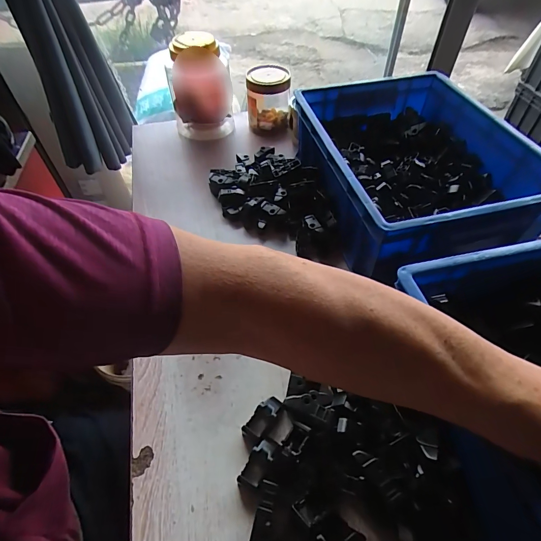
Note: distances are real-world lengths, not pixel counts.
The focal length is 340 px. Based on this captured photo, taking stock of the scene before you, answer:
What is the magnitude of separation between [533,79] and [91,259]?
2.460 m

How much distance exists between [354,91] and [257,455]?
1.819 feet

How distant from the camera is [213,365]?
1.320 feet

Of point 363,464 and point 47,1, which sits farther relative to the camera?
point 47,1

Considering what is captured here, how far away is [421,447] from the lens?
299mm

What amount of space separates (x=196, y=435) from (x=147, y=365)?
10.1cm

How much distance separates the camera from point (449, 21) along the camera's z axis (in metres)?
0.824

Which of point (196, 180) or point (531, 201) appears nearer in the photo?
point (531, 201)

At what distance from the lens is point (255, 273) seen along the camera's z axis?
0.207 metres

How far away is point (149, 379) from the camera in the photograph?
392 mm

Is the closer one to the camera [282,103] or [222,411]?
[222,411]

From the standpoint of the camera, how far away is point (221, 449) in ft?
1.132

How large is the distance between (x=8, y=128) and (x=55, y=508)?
0.771m

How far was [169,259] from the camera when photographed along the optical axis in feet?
0.652

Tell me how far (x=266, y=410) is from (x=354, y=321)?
0.195 meters

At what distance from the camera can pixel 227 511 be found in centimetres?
31.1

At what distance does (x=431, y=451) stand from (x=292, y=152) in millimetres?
541

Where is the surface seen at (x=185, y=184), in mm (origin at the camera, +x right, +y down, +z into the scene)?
(-150, -150, 604)

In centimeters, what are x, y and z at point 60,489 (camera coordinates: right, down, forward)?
(-18.2, 19.0, 29.8)

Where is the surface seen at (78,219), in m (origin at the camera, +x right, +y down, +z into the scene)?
(-0.105, -0.028, 0.187)

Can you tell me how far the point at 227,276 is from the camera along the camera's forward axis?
204 mm

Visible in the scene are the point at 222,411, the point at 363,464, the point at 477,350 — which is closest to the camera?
the point at 477,350

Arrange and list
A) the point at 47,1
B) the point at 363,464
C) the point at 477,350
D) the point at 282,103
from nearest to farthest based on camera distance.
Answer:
1. the point at 477,350
2. the point at 363,464
3. the point at 47,1
4. the point at 282,103
